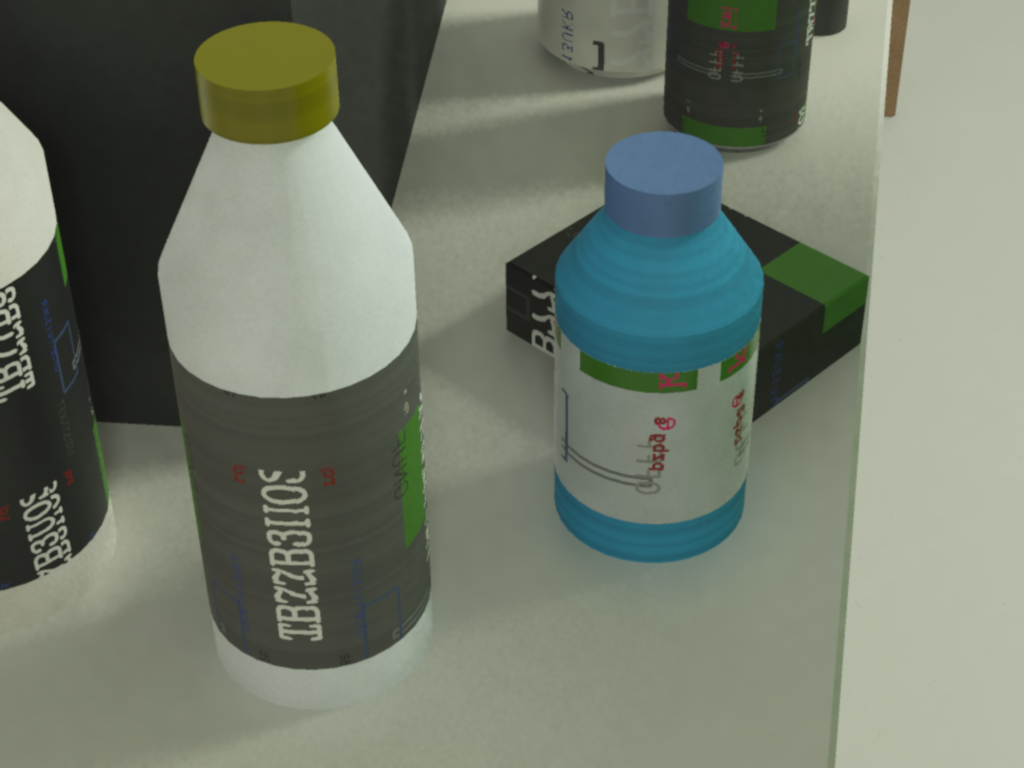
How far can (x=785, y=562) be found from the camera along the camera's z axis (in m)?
0.531

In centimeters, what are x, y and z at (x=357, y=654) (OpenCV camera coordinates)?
(-3.9, 6.9, 48.1)

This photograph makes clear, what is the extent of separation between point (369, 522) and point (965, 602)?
1247 millimetres

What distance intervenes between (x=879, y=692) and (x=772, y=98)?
3.124 feet

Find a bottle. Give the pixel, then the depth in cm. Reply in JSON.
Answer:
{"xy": [298, 383], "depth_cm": 42.3}

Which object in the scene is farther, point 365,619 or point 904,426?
point 904,426

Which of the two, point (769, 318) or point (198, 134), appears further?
point (769, 318)

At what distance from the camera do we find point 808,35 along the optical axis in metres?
0.678

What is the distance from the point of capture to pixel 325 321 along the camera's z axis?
0.416 m

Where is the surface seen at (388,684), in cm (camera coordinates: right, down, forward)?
(-3.2, 7.8, 49.4)

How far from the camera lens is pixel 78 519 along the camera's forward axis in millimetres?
510

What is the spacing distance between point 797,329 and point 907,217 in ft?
5.105

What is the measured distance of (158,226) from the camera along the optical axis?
533 mm

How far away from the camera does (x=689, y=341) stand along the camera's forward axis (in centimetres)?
48.3

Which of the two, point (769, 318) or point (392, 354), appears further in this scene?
point (769, 318)

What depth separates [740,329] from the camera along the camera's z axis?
0.490m

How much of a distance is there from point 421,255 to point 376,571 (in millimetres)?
203

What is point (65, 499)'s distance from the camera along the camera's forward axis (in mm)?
502
